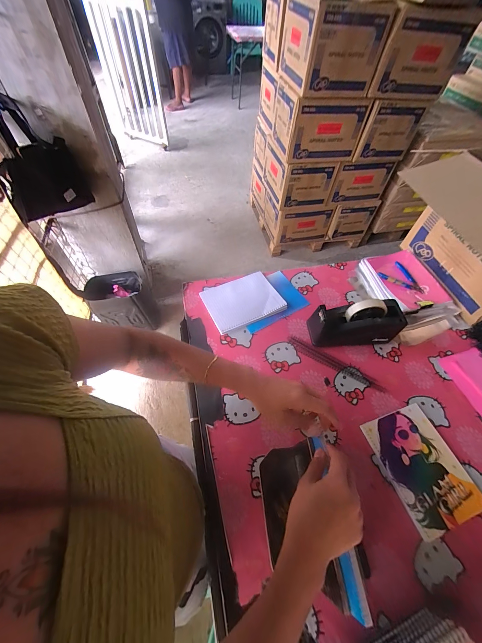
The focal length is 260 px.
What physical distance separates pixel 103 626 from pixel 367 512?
469 millimetres

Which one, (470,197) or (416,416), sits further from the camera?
(470,197)

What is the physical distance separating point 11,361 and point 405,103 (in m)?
2.091

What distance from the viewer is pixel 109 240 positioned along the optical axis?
4.500 ft

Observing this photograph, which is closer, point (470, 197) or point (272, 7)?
point (470, 197)

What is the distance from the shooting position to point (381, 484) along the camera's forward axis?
489mm

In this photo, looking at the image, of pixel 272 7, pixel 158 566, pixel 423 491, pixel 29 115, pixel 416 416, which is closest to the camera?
pixel 158 566

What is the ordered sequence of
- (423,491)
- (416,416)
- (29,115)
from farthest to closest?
(29,115) > (416,416) > (423,491)

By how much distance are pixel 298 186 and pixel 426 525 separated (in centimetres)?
177.0

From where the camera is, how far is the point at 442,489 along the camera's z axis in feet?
1.590

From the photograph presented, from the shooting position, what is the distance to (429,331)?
720 mm

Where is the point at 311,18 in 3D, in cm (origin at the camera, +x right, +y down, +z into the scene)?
(30.9, -132.7, 113.4)

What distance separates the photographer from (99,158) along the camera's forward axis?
3.530ft

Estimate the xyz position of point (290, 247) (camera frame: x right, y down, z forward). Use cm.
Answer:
(41.3, -61.4, 214.4)

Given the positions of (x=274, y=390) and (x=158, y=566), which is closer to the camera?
(x=158, y=566)

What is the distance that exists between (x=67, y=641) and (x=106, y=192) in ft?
4.495

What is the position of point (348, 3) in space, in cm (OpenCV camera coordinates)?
(45.3, -133.9, 109.3)

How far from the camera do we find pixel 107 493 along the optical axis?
0.192m

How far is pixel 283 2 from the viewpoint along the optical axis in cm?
147.1

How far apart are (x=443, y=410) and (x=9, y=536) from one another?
0.734m

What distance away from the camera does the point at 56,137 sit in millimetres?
954

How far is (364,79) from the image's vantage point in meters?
1.316

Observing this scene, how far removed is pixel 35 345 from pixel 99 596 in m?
0.177
